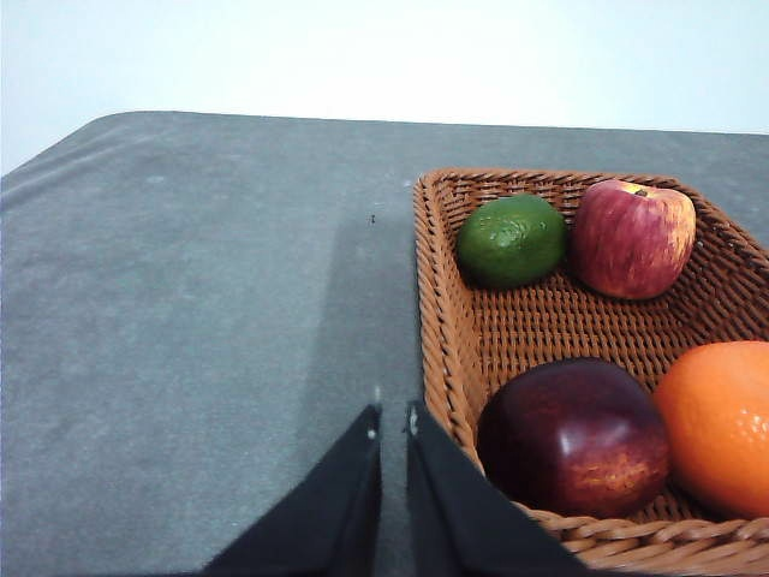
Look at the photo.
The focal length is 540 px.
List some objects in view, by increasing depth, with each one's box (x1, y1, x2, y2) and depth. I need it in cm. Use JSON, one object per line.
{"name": "red apple", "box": [477, 358, 668, 518], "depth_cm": 18.8}
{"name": "orange fruit", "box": [654, 341, 769, 518], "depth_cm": 20.7}
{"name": "brown wicker basket", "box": [413, 168, 769, 575], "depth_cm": 30.5}
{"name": "red apple", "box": [568, 179, 696, 299], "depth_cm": 31.9}

